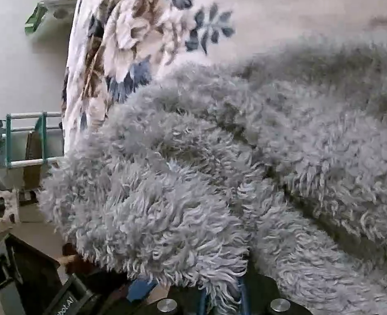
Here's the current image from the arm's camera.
Prompt: Could you estimate how far the grey fuzzy pants at <328, 165> is from the camera (centimeters)? Roughly is fine. Tell me briefly.
Response: In camera coordinates, the grey fuzzy pants at <328, 165> has a depth of 9 cm.

Prompt: From where this photo was taken, how far away is pixel <220, 121> (centimeters)? Roughly is fine. Tell me briefly.
Response: The range from the camera to pixel <220, 121> is 11 cm.

Prompt: Looking at this photo, what's the depth of pixel <134, 268> (centimeters)? Roughly is fine. Tell me briefly.
Response: Pixel <134, 268> has a depth from the camera of 10 cm.

Prompt: Compute the depth of pixel <262, 26> in camera coordinates. Measure in centimeters. Roughly is fine. Tell me briefly.
Response: The range from the camera to pixel <262, 26> is 12 cm.

Prompt: For this image, determine the depth of pixel <127, 159>. Measure in centimeters. Roughly is fine. Tell me briefly.
Response: Pixel <127, 159> has a depth from the camera of 12 cm.

